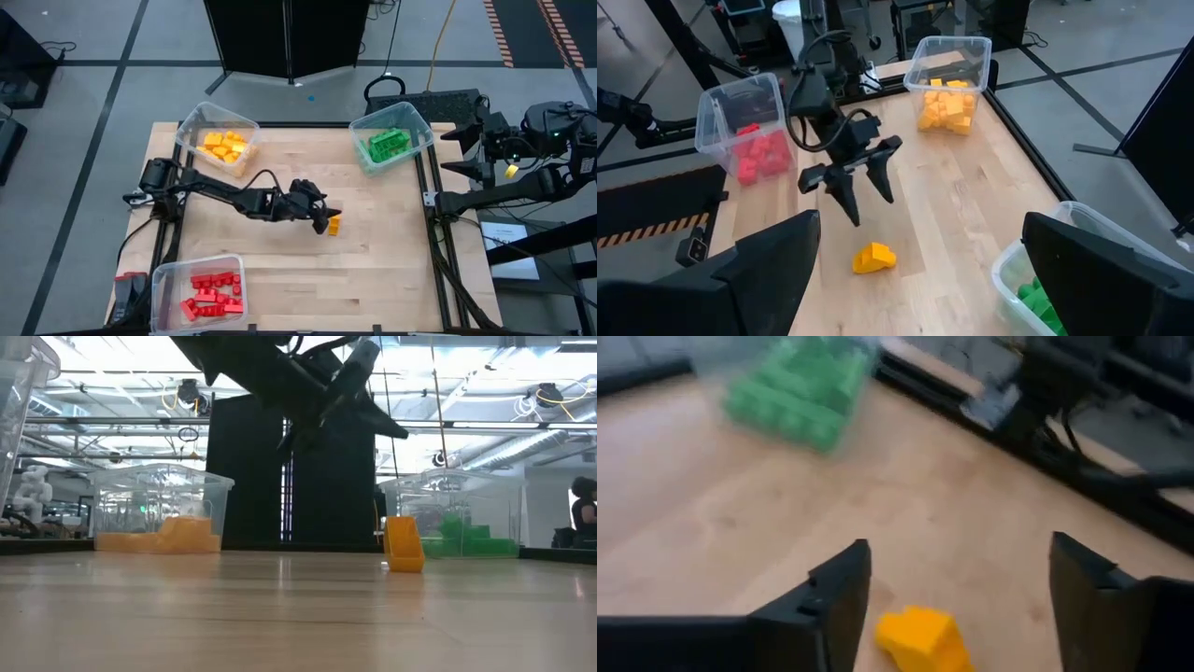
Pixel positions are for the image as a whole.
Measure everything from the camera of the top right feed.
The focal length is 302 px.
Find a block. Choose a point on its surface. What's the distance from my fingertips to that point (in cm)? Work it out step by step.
Where the fingertips would meet: pixel (926, 220), depth ~ 10.9 cm
Block: pixel (874, 259), depth ~ 51.4 cm
Ahead = object depth - fingertip depth = 51.4 - 10.9 = 40.5 cm
Right of the fingertips ~ -4.9 cm
Down from the fingertips ~ 13.4 cm
Distance = sqrt(ahead**2 + right**2 + down**2) = sqrt(40.5**2 + (-4.9)**2 + 13.4**2) = 42.9 cm
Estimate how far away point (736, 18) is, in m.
2.539
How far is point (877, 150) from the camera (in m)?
0.480
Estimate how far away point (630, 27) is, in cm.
383.4
